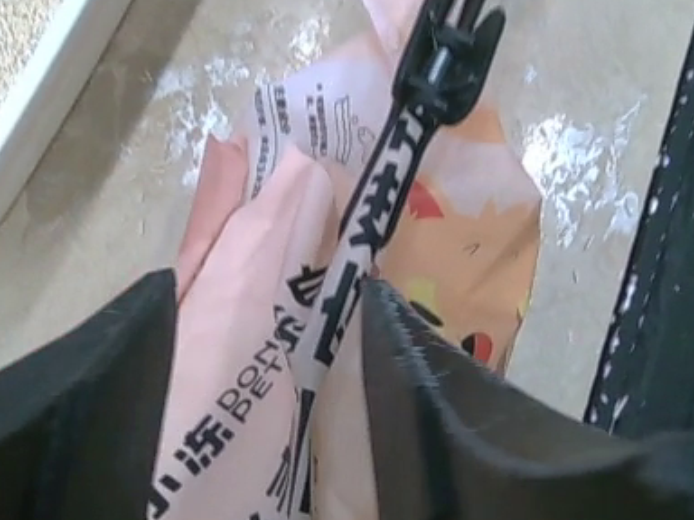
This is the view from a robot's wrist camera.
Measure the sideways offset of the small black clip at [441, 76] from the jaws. 4.5 cm to the right
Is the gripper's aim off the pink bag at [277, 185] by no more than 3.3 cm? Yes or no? No
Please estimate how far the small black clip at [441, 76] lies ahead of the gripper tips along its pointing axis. 6.5 cm
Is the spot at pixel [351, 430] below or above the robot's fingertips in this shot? Below
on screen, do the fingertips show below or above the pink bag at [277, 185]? Below
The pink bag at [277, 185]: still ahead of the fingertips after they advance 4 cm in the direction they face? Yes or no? Yes
